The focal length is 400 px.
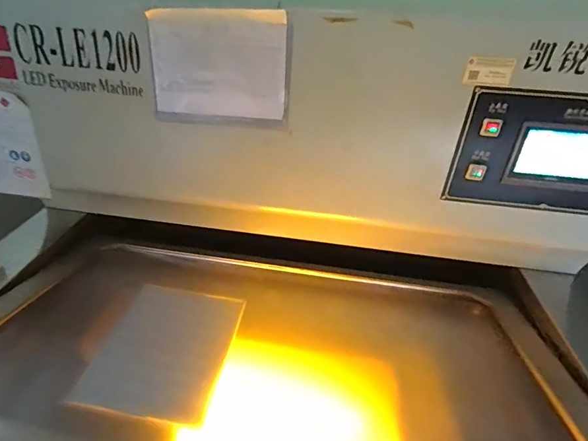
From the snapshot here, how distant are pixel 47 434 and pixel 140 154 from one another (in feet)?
2.15

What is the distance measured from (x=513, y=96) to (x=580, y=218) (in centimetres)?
34.9

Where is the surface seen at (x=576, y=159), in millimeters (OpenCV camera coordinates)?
(574, -125, 859)

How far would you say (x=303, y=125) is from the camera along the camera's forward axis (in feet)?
3.04

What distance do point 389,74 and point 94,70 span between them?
653mm

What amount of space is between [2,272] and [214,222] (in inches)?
22.91

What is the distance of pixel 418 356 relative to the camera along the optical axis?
1222mm

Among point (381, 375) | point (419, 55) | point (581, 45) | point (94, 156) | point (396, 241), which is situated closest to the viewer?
point (581, 45)

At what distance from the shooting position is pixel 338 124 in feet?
3.13

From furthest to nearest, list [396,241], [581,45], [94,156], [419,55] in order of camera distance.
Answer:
[396,241] > [94,156] > [419,55] > [581,45]

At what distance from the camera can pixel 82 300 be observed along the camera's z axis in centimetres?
106.0

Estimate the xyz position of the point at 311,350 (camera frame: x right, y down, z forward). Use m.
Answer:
(0.055, 0.438, 1.345)

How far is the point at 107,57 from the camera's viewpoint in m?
0.82

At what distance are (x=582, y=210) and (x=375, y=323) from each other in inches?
24.90

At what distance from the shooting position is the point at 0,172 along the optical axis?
0.96 m

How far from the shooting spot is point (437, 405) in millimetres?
1154

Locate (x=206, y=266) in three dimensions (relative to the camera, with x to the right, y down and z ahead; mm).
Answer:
(-290, 152, 1291)

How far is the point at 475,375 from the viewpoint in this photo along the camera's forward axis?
3.644 feet

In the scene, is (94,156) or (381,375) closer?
(94,156)

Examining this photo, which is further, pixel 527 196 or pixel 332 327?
pixel 332 327

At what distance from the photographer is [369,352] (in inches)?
50.89

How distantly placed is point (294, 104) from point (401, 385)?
891mm
